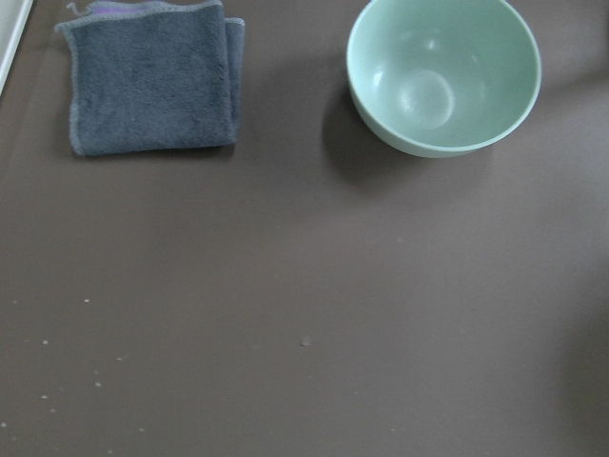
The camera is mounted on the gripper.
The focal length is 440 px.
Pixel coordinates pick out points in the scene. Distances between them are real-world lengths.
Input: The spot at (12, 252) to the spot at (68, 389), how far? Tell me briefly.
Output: Just about 11 cm.
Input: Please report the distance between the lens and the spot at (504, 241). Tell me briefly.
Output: About 33 cm from the camera.
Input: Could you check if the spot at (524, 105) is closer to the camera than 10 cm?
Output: No
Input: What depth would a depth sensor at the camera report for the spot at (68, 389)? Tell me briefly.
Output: Estimated at 30 cm.
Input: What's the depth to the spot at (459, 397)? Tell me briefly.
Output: 31 cm from the camera.
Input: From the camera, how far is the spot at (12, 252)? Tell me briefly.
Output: Roughly 32 cm.
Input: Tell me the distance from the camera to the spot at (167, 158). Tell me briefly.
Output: It's roughly 34 cm from the lens.
